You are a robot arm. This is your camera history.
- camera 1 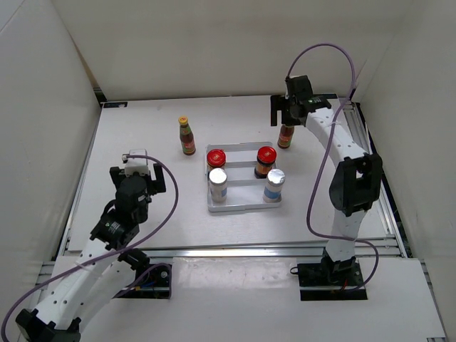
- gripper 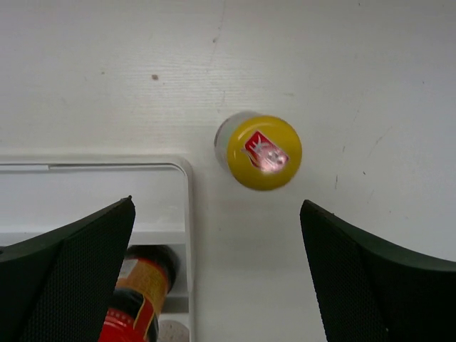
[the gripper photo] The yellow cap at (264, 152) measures 33 millimetres across.
